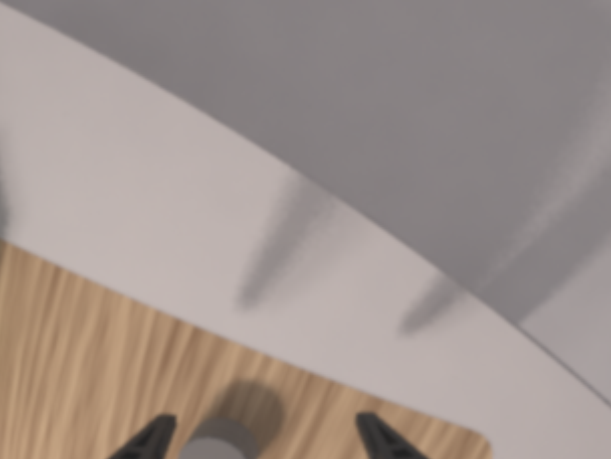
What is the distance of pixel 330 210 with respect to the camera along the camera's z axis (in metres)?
0.18

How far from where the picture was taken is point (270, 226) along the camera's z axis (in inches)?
7.20

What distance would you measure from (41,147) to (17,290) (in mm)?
71

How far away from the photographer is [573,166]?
30.63 inches

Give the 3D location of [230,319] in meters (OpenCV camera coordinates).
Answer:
(-0.031, 0.037, 0.185)

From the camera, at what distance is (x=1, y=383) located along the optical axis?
0.19 m

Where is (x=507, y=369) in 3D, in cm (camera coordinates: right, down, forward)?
(8.9, 5.8, 17.9)

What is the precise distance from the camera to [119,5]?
32.20 inches

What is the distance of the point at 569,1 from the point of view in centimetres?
76.9

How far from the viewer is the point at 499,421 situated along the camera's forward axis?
179 mm

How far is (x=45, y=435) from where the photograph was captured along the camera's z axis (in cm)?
19.1
